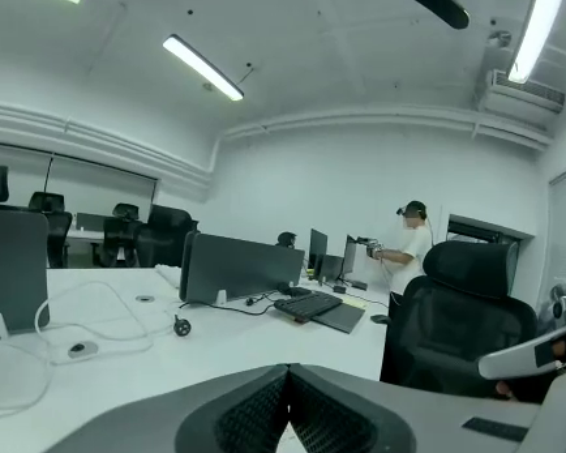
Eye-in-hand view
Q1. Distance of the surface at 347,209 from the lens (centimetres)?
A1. Estimated at 256.4cm.

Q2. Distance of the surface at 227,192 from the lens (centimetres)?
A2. Estimated at 368.0cm.

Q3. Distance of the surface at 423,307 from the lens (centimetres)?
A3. Estimated at 55.4cm.

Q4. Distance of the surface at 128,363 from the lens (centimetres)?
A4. Estimated at 25.3cm.

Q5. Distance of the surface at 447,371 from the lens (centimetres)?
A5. Estimated at 32.5cm.

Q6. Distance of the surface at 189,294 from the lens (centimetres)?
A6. Estimated at 57.0cm.

